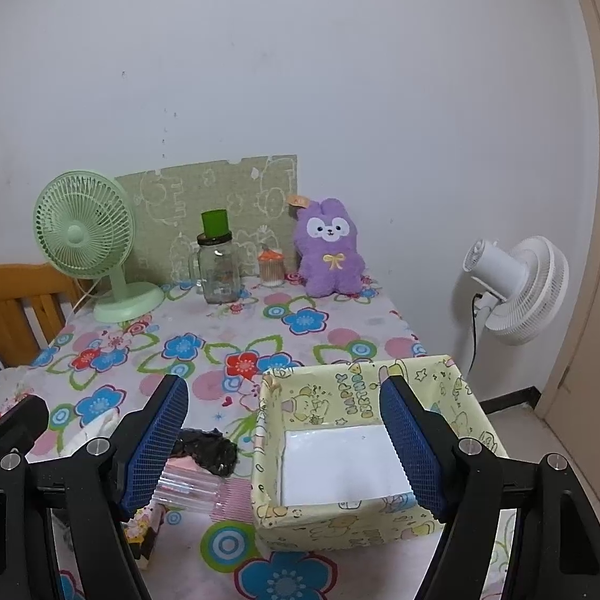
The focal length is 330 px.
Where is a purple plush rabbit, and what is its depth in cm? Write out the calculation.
Location: (325, 235)
Opposite edges: (300, 252), (356, 243)
Size in the image = sqrt((356 - 300)^2 + (252 - 243)^2) = 57 px
True size: about 11.9 cm
Depth = focal length * true size / size in the image = 330 * 11.9 / 57 = 68.9 cm
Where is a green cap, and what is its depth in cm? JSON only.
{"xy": [216, 223], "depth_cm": 60.9}
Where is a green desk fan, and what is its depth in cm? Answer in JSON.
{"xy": [83, 210], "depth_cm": 48.0}
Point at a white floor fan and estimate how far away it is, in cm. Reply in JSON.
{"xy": [525, 283], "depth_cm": 61.7}
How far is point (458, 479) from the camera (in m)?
0.063
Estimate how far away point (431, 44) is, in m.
0.560
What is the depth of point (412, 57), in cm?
57.8
